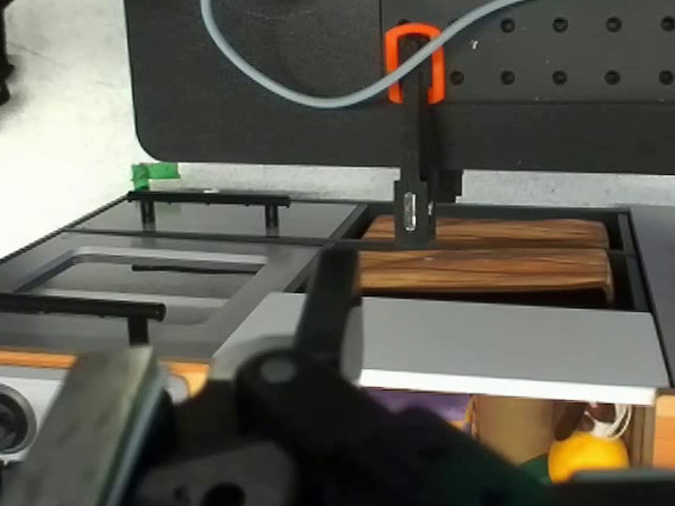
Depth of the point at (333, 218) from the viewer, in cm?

Roughly 112.1 centimetres from the viewpoint.

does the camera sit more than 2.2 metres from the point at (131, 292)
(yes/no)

no

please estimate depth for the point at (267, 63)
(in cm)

Its depth is about 46.0 centimetres.

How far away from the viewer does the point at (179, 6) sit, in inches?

The depth is 18.5 inches.

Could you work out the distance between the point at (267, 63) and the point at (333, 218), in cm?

Straight line: 66.4 centimetres.

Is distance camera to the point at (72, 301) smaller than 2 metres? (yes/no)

yes

